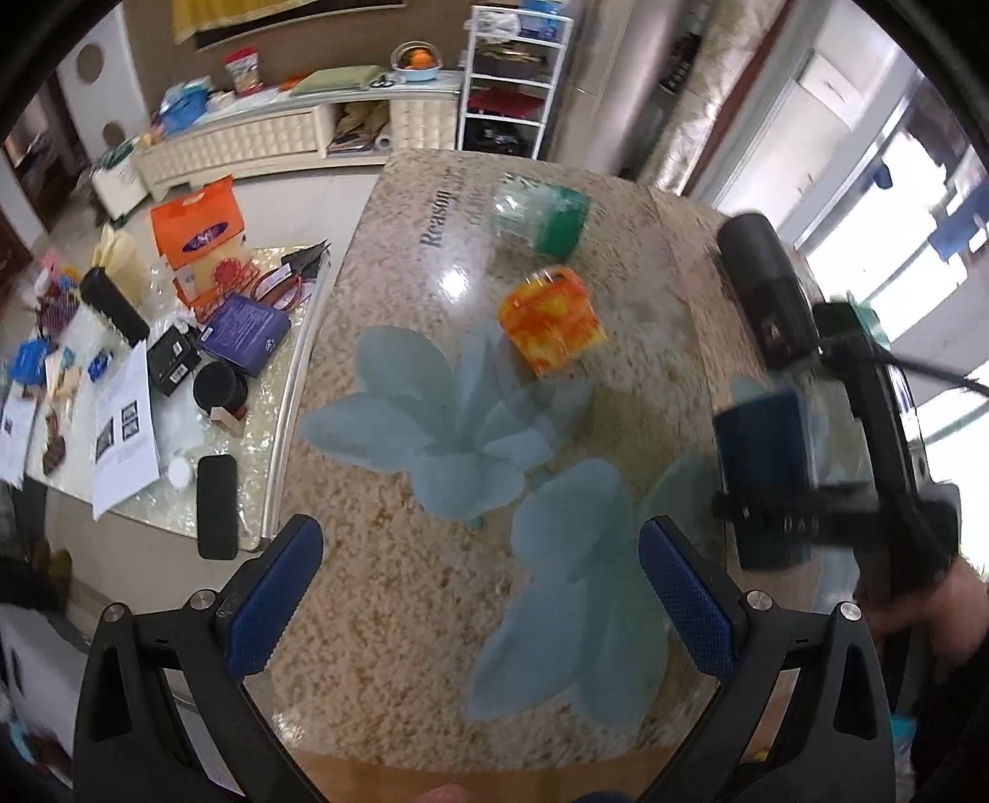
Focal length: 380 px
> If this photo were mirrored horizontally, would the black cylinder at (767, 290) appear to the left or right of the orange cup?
left
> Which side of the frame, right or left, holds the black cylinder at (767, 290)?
right
